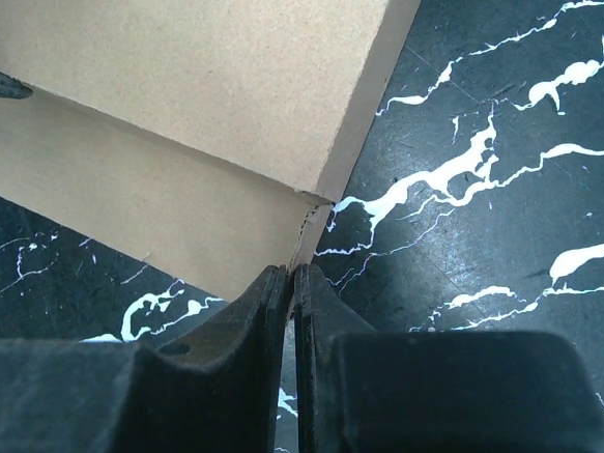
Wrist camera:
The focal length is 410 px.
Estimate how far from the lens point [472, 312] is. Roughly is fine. 168 mm
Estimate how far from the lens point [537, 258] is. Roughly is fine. 163 mm
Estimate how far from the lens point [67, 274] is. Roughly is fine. 206 mm
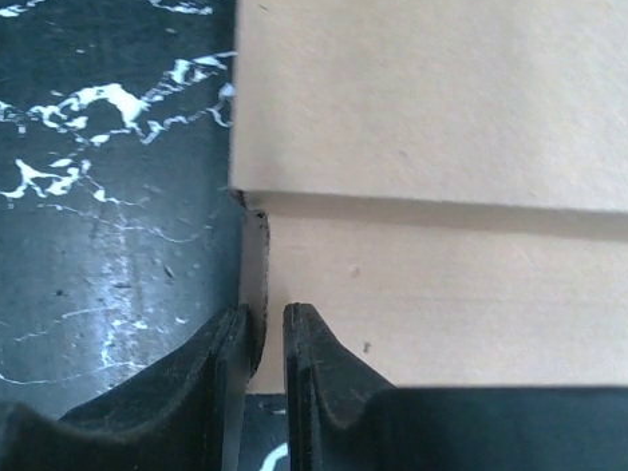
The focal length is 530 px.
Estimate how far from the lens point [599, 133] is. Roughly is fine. 126 mm
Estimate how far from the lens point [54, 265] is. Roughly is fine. 167 mm
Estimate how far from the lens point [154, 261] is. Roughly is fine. 171 mm
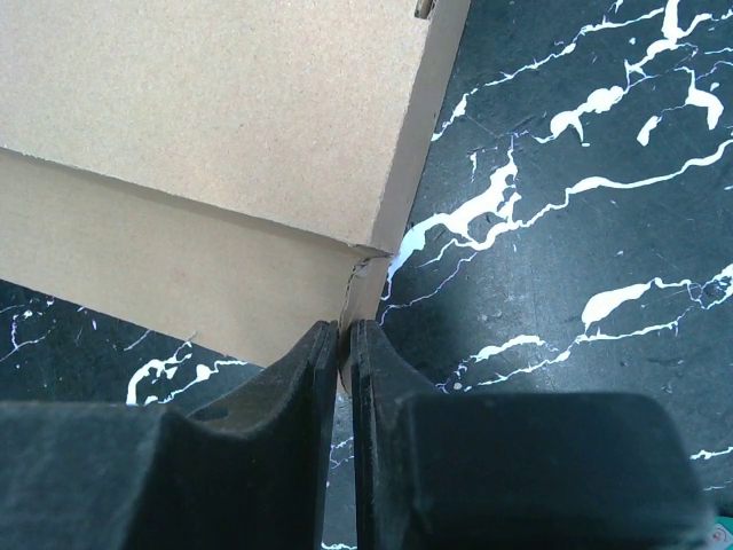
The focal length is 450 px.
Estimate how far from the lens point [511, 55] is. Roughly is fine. 171 mm
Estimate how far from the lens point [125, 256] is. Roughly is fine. 195 mm
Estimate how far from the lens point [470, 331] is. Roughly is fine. 174 mm
